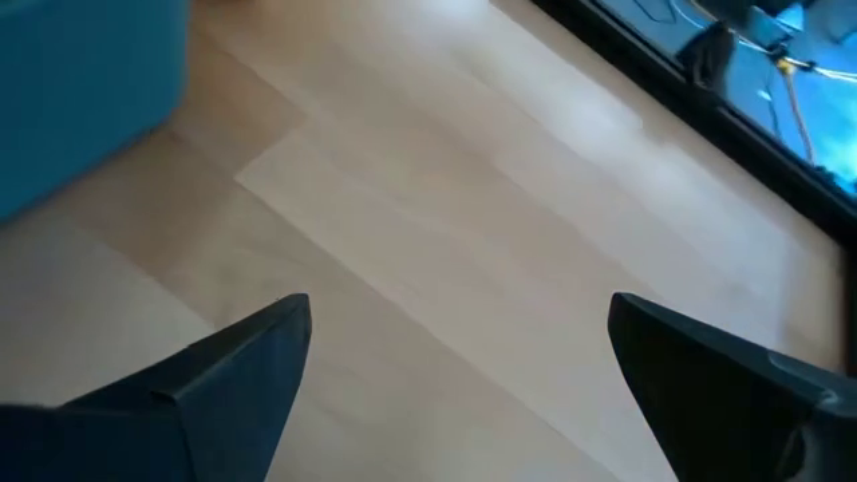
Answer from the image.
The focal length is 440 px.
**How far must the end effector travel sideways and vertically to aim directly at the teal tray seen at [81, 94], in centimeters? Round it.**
11 centimeters to the left; 5 centimeters up.

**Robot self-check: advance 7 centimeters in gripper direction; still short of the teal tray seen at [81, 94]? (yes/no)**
No.

